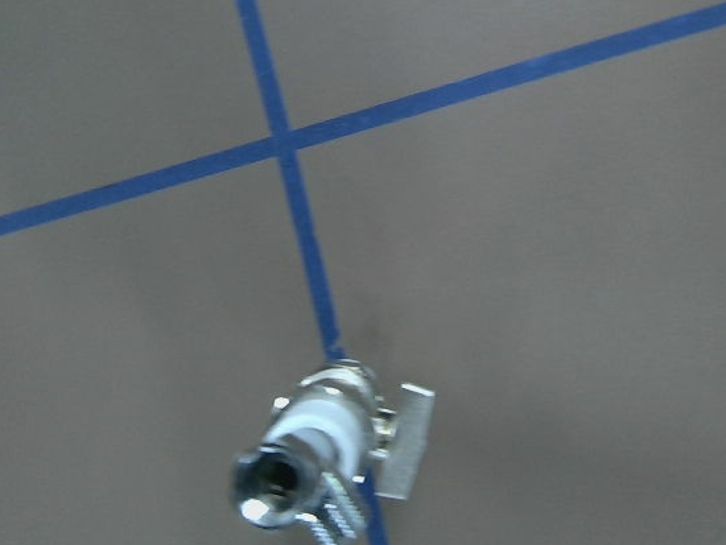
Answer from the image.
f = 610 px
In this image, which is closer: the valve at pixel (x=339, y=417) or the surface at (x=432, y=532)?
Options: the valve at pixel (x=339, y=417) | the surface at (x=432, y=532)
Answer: the valve at pixel (x=339, y=417)
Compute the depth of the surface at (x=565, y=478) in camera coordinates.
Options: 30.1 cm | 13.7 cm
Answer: 30.1 cm
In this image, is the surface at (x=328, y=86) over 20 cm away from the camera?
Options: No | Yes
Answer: Yes
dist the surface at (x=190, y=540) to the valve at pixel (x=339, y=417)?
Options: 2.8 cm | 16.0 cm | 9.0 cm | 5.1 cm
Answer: 16.0 cm
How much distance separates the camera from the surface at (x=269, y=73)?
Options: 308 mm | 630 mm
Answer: 308 mm
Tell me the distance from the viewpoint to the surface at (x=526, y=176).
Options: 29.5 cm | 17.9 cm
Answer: 29.5 cm
